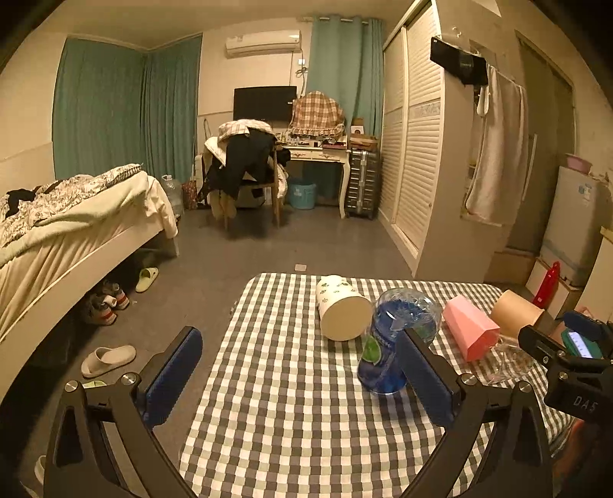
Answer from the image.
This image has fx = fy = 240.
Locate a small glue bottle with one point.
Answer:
not visible
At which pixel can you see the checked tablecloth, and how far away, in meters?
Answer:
[291, 414], 0.21 meters
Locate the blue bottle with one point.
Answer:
[383, 369]
